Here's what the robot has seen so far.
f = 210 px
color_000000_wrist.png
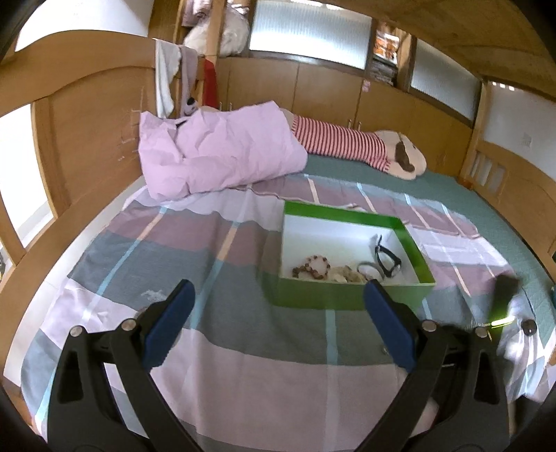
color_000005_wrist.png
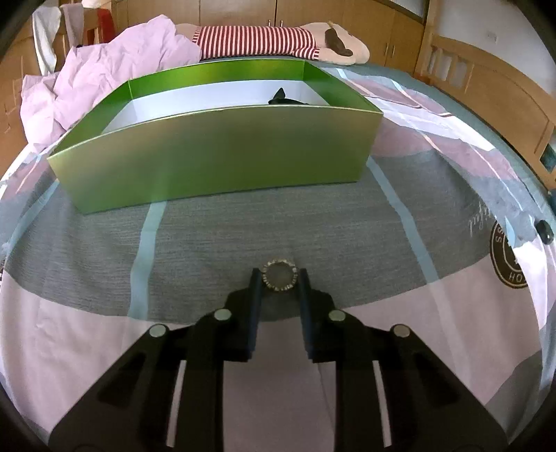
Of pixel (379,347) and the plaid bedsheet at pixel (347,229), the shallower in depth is pixel (379,347).
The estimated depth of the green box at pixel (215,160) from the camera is 140 millimetres.
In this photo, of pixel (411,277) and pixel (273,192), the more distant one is pixel (273,192).
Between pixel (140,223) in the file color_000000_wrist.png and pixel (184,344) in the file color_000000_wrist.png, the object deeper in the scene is pixel (140,223) in the file color_000000_wrist.png.
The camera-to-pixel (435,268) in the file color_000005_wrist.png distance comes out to 133 millimetres.
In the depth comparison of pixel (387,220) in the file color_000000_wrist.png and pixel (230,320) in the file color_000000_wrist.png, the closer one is pixel (230,320) in the file color_000000_wrist.png.
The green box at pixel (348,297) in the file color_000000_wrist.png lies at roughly 293 millimetres from the camera.
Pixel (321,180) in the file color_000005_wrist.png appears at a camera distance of 176 millimetres.
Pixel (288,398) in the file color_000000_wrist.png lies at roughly 193 millimetres from the camera.
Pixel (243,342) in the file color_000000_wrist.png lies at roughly 254 millimetres from the camera.
